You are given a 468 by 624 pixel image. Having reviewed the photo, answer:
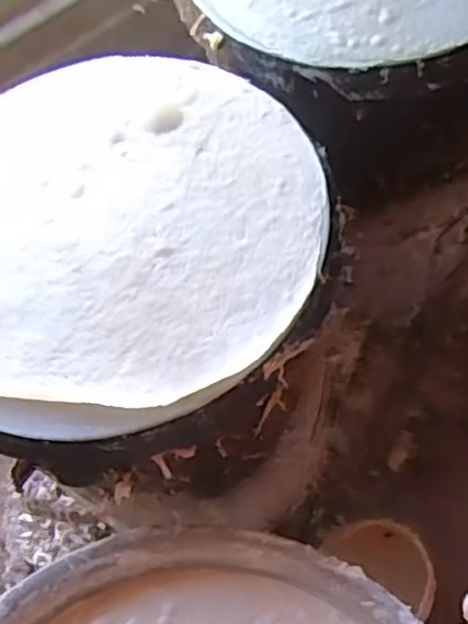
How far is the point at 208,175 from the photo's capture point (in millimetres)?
641

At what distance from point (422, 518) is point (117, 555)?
2.577 ft

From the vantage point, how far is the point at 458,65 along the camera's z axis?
0.706 m

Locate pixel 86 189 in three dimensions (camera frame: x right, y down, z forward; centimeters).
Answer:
(-12.4, -10.0, 64.3)

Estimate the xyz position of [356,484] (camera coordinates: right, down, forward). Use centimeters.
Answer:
(22.3, 31.4, 125.5)

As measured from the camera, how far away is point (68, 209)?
0.638 m

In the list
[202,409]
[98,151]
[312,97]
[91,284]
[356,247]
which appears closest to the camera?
[202,409]

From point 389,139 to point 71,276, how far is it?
0.368m

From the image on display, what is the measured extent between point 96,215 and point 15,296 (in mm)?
95

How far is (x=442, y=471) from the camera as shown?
1.289m

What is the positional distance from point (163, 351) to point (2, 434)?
139 mm

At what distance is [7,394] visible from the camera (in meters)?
0.559

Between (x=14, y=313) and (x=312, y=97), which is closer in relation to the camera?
(x=14, y=313)

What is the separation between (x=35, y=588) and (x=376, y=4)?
2.067ft

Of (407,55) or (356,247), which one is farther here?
(356,247)

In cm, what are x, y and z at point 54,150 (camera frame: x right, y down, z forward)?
(-15.7, -13.8, 67.6)

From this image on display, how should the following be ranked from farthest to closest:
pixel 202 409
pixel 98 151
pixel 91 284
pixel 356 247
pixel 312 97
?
1. pixel 356 247
2. pixel 312 97
3. pixel 98 151
4. pixel 91 284
5. pixel 202 409

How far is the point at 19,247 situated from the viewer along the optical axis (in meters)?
0.631

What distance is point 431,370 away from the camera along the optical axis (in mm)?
1390

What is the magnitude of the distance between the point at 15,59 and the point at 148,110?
0.835m

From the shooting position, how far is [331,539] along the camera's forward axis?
0.823 m

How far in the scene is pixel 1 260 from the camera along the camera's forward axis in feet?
2.067
